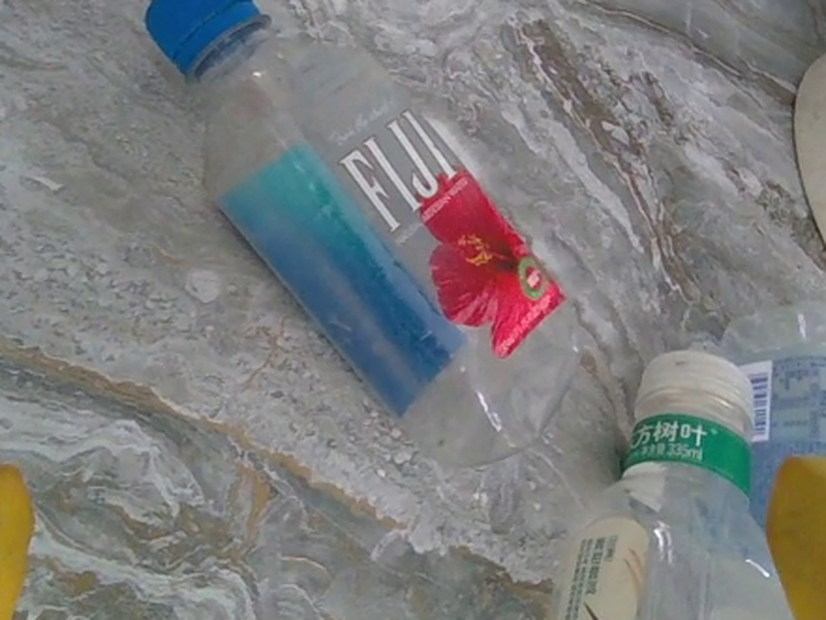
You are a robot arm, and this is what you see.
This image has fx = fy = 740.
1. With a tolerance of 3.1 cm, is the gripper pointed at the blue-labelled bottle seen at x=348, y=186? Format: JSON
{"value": true}
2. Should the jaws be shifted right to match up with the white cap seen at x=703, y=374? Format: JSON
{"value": true}
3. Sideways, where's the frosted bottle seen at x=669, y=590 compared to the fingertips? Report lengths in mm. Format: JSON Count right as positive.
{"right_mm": 78}
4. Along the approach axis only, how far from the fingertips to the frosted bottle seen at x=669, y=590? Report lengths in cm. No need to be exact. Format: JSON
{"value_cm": 7}
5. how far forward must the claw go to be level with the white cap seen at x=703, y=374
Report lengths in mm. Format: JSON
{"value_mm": 146}
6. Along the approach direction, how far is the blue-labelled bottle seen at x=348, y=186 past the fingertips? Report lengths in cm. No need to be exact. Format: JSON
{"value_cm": 11}
